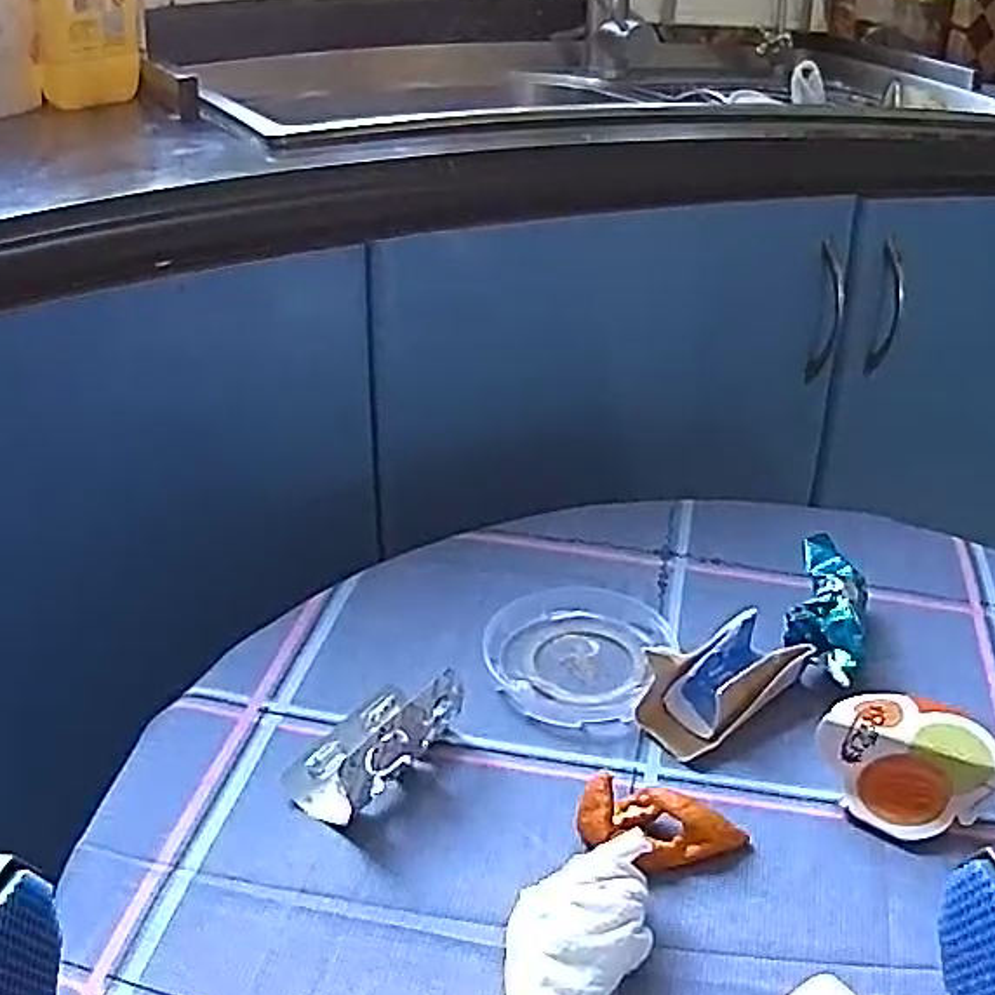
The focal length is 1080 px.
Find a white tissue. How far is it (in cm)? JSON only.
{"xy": [573, 938], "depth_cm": 33.4}
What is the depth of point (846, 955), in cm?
35.5
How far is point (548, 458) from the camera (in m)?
0.705
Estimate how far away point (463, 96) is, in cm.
92.1
